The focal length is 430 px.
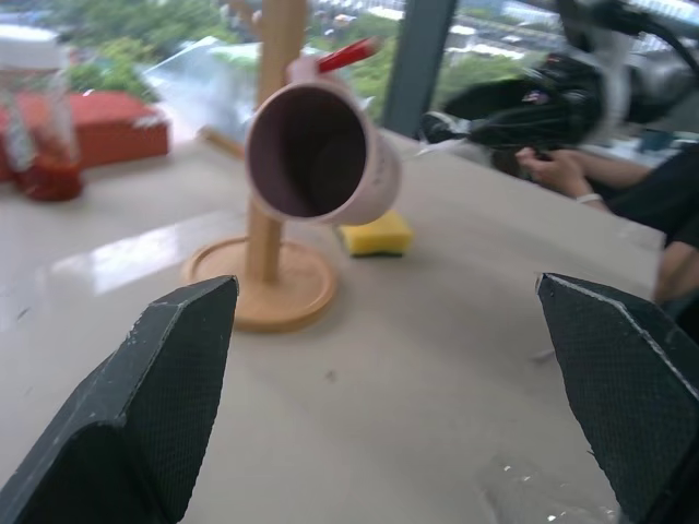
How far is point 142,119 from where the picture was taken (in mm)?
494

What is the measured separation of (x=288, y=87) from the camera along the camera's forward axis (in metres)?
0.225

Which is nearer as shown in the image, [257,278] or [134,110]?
[257,278]

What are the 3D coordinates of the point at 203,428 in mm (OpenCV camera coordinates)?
(-26, 30, 78)

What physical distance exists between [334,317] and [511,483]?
0.534ft

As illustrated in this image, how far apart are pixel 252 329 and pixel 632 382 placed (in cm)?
26.3

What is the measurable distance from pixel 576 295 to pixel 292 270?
290 millimetres

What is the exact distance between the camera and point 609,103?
323 millimetres

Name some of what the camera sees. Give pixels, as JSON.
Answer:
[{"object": "mug", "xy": [318, 159]}]

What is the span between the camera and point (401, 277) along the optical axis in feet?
1.317

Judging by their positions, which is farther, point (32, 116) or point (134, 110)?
point (134, 110)

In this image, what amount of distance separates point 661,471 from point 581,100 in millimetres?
327

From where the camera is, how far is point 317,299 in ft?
1.095

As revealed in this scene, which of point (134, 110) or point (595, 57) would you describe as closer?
point (595, 57)

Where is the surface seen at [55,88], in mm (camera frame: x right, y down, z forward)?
(-246, -147, 354)

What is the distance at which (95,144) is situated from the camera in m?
0.461

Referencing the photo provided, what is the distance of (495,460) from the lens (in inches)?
9.84

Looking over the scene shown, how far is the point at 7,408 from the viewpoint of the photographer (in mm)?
218
